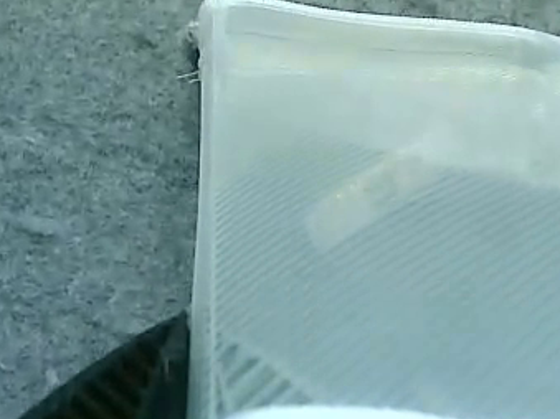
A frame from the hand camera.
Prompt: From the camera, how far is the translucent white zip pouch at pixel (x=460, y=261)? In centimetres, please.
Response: Looks like 24.1 centimetres.

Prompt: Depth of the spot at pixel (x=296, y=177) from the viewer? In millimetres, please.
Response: Maybe 246 millimetres.

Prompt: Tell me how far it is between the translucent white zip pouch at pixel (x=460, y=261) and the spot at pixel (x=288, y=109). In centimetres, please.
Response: Estimated: 7.4 centimetres.

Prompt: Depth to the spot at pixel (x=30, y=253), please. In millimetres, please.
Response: The spot at pixel (x=30, y=253) sits about 254 millimetres away.

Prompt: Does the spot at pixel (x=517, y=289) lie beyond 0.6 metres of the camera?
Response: no

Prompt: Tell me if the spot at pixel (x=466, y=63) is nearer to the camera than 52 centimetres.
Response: yes

